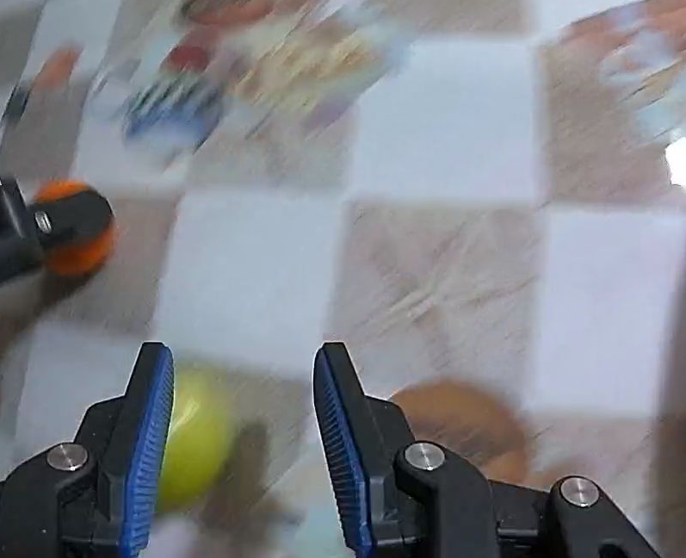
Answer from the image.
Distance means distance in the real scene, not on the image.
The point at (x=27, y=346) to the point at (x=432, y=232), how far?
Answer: 7.1 inches
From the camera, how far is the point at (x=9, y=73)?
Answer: 9.9 inches
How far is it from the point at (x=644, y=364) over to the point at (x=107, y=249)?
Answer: 7.9 inches
